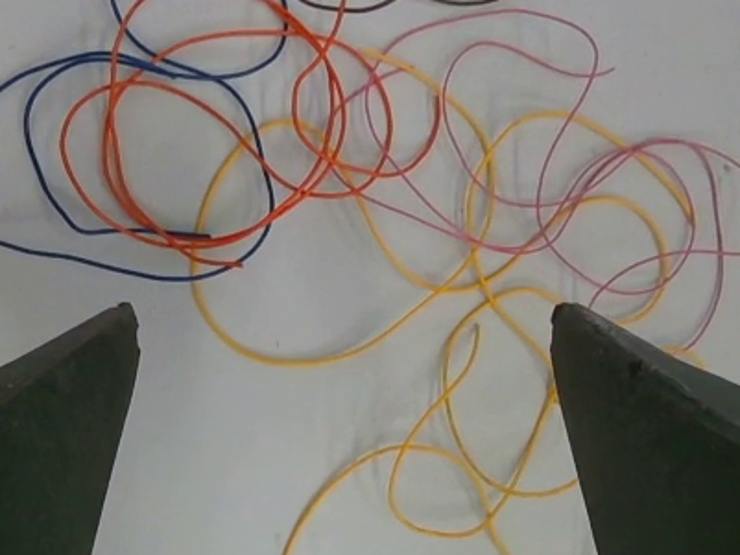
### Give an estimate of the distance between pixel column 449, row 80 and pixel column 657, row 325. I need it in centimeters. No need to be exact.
Approximately 15 centimeters.

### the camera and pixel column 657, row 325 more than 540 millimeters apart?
No.

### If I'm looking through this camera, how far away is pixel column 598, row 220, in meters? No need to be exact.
Approximately 0.33 meters.

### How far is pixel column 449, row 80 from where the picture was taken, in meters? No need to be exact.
Approximately 0.31 meters.

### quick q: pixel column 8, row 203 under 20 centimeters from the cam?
No.

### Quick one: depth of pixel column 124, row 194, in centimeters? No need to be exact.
Approximately 28 centimeters.

